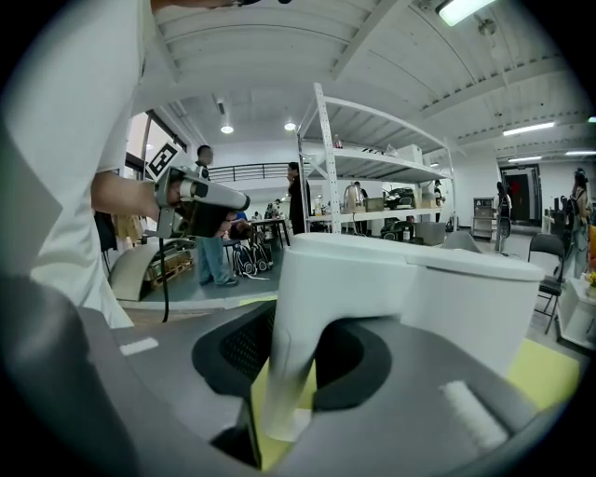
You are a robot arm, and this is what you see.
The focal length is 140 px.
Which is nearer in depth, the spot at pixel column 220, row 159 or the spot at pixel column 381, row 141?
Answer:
spot at pixel column 381, row 141
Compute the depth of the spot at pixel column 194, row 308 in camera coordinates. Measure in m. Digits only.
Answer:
1.23
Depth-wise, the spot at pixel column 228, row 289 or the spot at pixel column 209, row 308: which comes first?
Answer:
spot at pixel column 209, row 308
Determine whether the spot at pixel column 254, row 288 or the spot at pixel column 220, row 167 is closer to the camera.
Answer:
spot at pixel column 254, row 288
